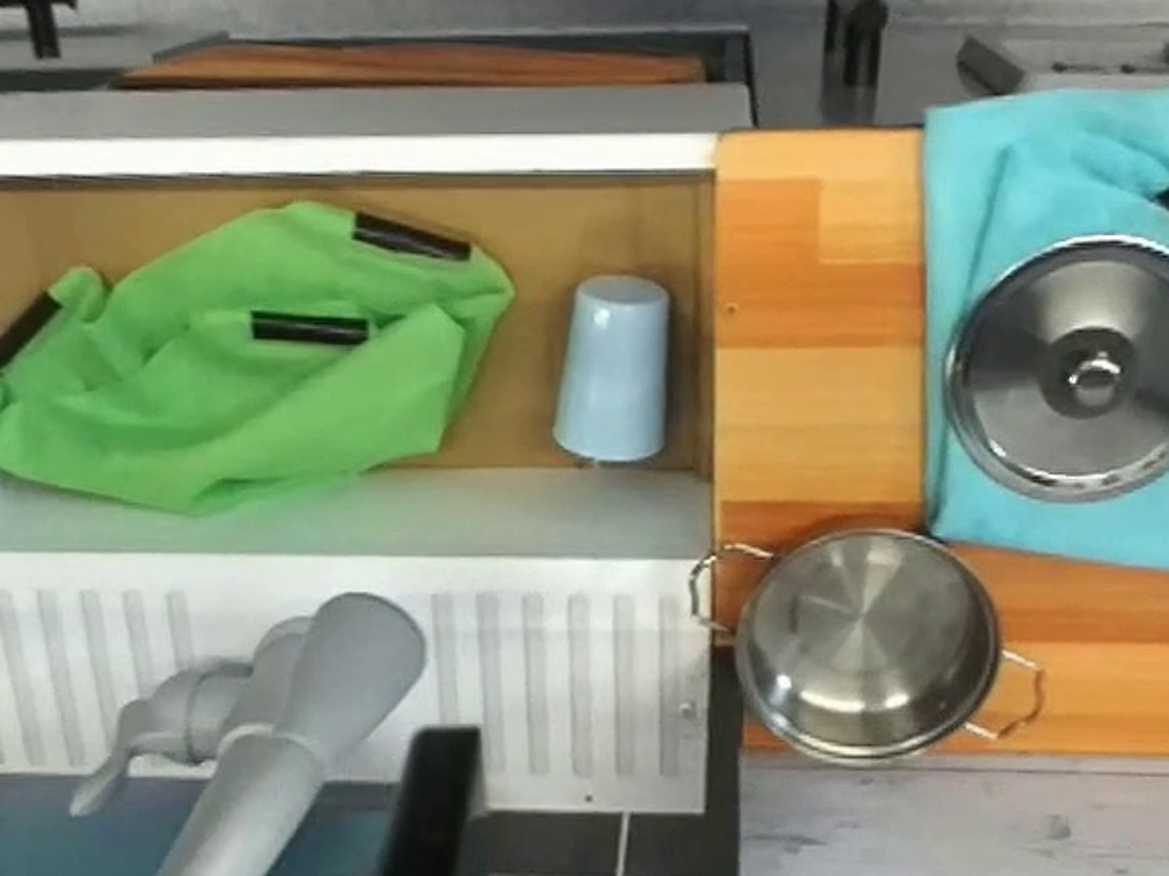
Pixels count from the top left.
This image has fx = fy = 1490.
Which direction, right or left from the camera's perspective, does the lid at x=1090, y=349 travel if someone pushes it directly toward the pale blue cup?
A) left
B) right
A
If the aim is to nudge the pale blue cup so it ends up nearer the lid, should the gripper contact the pale blue cup on its left or right side from the camera's perspective?
A) left
B) right
A
Would a computed width ratio of the lime-green cloth at x=151, y=410 over the pale blue cup below one be a mistake?
A) no
B) yes
B
Set down on a tray, which would leave less free space on it, the lime-green cloth at x=151, y=410 or the pale blue cup?
A) the pale blue cup
B) the lime-green cloth
B
